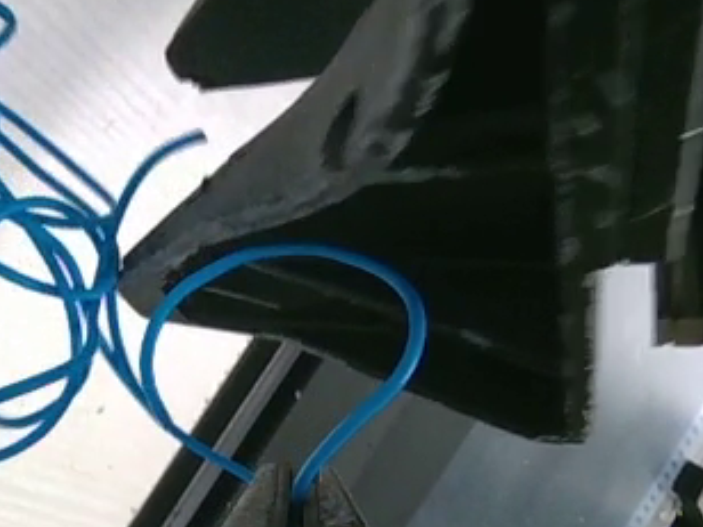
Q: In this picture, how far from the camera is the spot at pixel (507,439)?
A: roughly 18.8 inches
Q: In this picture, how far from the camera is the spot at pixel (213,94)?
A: roughly 10.1 inches
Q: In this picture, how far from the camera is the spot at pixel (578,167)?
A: roughly 3.3 inches
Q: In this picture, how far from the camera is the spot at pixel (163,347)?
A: roughly 10.8 inches
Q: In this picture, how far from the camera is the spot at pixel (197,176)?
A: roughly 10.3 inches
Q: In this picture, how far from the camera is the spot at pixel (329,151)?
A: roughly 3.9 inches
